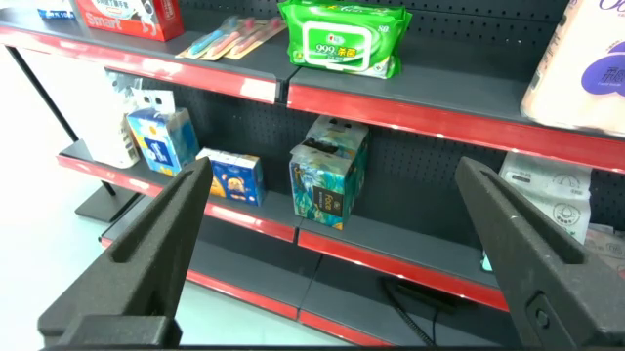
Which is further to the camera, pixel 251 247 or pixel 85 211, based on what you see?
pixel 85 211

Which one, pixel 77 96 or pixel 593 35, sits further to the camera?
pixel 77 96

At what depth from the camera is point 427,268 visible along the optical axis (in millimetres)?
723

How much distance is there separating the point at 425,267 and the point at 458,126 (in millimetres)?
378

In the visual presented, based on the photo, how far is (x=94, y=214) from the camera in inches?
51.26

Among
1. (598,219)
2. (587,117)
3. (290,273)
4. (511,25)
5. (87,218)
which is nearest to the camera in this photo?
(587,117)

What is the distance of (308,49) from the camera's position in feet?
1.775

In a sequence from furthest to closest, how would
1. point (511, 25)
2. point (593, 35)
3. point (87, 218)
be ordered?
point (87, 218)
point (511, 25)
point (593, 35)

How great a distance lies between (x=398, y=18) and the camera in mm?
478

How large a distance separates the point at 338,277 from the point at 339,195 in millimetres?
466

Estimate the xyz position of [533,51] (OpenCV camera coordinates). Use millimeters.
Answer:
(425, -247, 610)

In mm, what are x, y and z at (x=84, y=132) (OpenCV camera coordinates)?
(-627, -132, 878)

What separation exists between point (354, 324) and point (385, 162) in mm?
494

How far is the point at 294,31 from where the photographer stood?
0.530 m

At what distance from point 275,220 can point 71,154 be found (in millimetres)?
666

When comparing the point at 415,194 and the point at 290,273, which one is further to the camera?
the point at 290,273

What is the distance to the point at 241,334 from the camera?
1005 millimetres

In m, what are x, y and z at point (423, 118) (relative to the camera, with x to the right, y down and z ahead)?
(0.168, -0.093, 0.482)

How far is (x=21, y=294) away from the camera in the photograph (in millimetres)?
1084

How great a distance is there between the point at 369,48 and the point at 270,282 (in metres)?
0.795

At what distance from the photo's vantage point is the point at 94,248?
1.220 meters

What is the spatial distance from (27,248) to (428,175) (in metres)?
1.463

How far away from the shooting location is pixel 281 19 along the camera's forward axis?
0.762m
